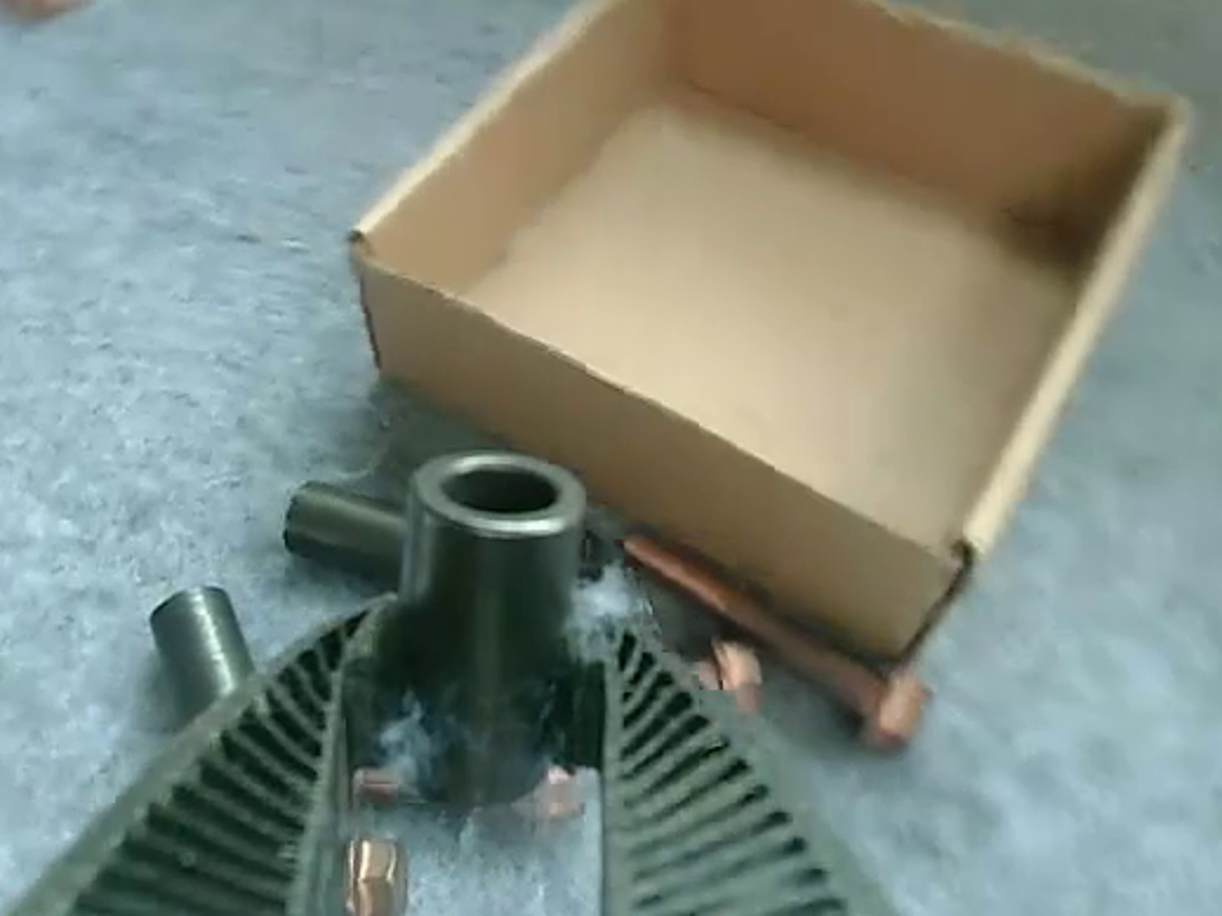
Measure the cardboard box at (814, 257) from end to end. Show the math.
Real size ≈ 15.2 cm
Opposite edges: (505, 79), (1060, 399)
Size in the image = √((1060 - 505)² + (399 - 79)²) = 641 px
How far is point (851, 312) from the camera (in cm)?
29.4
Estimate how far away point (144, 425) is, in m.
0.277
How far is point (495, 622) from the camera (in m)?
0.106
